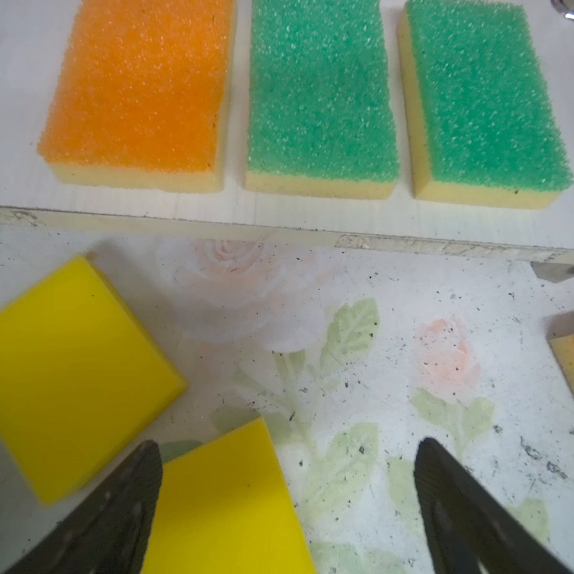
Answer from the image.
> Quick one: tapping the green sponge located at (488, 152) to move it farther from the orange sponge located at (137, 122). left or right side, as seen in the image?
left
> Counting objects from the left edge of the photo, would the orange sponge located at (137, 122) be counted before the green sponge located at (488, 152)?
yes
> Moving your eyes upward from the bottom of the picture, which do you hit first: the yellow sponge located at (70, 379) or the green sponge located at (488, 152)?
the yellow sponge
